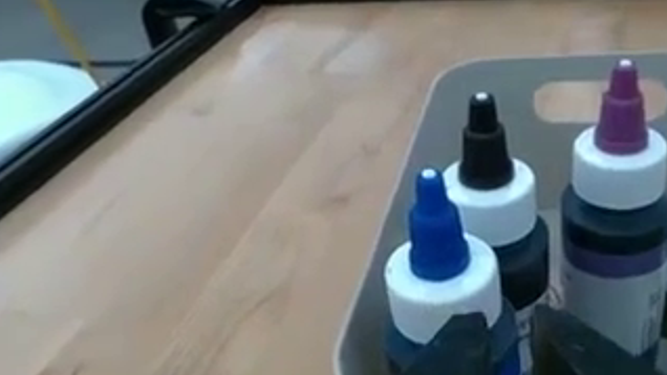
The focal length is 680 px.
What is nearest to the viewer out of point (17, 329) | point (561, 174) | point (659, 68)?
point (659, 68)

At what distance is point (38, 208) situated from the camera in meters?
0.433

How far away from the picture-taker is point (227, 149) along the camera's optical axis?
450 millimetres

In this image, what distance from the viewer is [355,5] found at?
64.3cm

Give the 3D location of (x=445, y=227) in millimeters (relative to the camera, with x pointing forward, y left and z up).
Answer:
(149, -25, -9)

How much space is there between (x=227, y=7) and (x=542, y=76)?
0.419 meters

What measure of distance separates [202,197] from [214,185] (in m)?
0.013

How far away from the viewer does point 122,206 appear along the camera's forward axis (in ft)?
1.365

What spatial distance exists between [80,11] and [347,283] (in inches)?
150.69

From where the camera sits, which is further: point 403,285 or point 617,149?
point 617,149

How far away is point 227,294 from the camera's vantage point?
32.7 centimetres

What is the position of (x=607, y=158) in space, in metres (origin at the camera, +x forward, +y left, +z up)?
(0.184, -0.078, 0.008)

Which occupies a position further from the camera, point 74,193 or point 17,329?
point 74,193

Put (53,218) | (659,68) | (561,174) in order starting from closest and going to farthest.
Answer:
(659,68) < (561,174) < (53,218)

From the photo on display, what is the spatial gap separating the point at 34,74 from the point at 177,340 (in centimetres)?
112.6

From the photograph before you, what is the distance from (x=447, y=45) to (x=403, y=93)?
0.277 ft

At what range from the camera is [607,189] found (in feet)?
0.608

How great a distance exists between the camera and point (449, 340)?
0.296ft

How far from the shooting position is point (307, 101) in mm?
489

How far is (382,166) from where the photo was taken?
395 millimetres

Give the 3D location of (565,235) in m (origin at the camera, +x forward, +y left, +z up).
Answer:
(0.203, -0.072, -0.015)

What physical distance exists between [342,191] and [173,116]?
0.182 metres

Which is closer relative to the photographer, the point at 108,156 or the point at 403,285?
the point at 403,285
